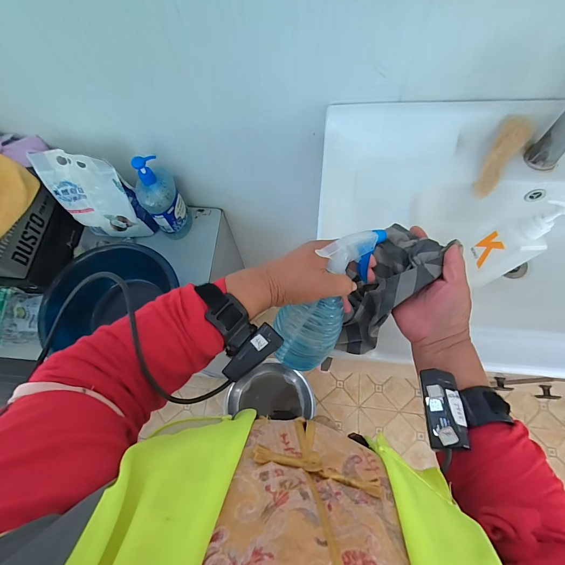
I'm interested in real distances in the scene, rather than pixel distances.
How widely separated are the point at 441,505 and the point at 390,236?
281mm

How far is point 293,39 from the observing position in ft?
1.635

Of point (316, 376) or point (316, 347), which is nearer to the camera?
point (316, 347)

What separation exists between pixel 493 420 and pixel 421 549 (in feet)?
0.595

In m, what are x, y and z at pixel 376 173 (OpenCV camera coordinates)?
(0.185, -0.214, 0.608)

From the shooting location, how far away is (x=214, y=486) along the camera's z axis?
17.6 centimetres

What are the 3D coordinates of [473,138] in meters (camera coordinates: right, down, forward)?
(0.363, -0.274, 0.589)

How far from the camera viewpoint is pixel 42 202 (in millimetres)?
826

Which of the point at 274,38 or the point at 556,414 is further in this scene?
the point at 556,414

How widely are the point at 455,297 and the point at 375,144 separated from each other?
0.387 m

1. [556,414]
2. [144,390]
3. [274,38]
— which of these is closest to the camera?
[144,390]

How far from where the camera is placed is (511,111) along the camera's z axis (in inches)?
21.90

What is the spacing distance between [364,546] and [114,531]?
0.407ft

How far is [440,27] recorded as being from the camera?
18.78 inches

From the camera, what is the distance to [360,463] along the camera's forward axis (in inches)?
8.91

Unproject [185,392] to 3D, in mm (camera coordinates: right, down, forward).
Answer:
(-392, 446, 1253)

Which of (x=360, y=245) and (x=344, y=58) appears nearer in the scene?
(x=360, y=245)

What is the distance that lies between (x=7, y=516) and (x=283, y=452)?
0.148 m

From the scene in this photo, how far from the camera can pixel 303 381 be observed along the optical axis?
45.94 inches

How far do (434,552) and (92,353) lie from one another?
0.277m

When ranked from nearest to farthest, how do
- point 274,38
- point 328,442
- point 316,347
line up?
point 328,442 → point 316,347 → point 274,38

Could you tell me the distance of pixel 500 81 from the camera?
0.525 m

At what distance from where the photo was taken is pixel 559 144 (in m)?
0.527
